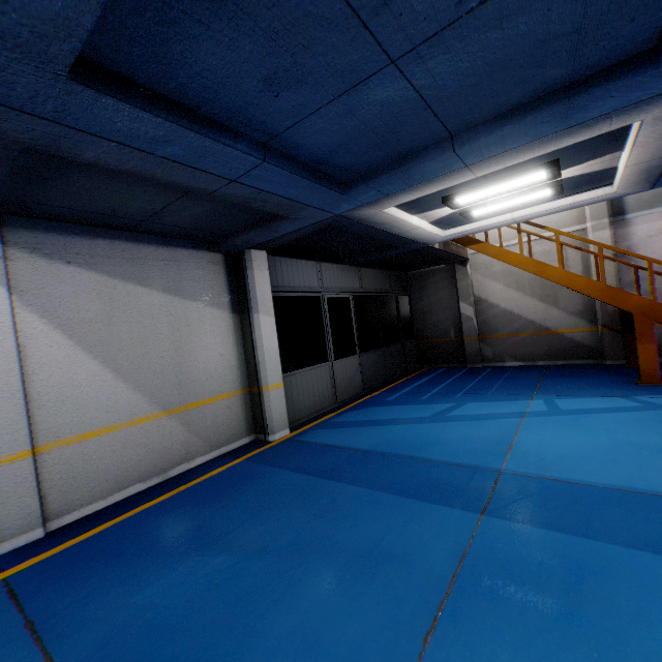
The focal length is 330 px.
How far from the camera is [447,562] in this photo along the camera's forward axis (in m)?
2.81

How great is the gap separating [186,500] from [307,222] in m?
4.42

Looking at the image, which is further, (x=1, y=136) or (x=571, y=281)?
(x=571, y=281)

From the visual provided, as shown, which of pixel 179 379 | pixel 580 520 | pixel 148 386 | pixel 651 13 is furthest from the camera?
pixel 179 379

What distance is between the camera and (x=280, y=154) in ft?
11.3

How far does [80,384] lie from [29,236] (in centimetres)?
200

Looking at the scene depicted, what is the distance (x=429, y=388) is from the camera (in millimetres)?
9359

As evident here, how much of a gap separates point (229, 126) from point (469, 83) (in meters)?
2.06

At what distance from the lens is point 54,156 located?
9.93 ft

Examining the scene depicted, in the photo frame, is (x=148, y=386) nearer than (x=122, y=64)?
No

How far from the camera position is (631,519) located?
304 centimetres

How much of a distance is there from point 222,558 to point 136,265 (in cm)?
431

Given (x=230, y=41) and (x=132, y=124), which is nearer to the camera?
(x=230, y=41)

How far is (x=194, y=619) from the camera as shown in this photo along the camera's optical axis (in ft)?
8.39

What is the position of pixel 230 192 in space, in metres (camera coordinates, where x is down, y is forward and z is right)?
(-1.61, 3.86, -1.18)

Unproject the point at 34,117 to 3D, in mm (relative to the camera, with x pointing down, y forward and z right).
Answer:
(-1470, 2277, -2039)

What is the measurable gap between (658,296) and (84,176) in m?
12.6

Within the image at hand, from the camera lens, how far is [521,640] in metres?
2.08

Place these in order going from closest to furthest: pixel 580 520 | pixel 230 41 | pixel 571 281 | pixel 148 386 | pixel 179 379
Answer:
1. pixel 230 41
2. pixel 580 520
3. pixel 148 386
4. pixel 179 379
5. pixel 571 281

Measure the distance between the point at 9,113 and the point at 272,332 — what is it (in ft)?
15.9

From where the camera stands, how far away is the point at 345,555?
3043 millimetres

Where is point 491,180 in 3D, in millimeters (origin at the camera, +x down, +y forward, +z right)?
(-2250, 4949, 2405)

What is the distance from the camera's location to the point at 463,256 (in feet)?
36.0
